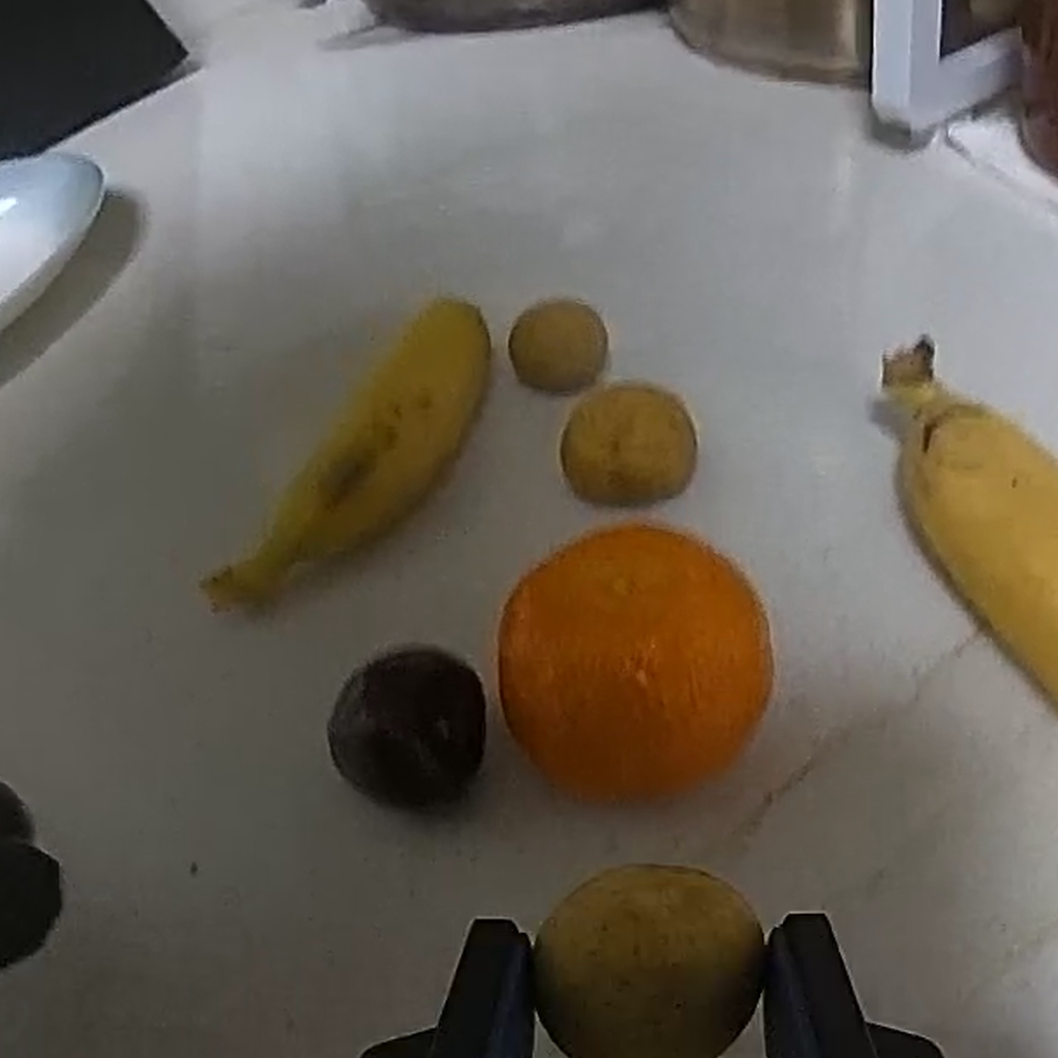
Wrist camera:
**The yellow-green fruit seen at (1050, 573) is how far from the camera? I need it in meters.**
0.180 m

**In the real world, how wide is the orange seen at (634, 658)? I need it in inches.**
1.7 in

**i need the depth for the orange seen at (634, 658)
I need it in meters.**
0.166 m

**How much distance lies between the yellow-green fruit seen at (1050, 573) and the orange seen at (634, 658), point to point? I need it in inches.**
3.0 in

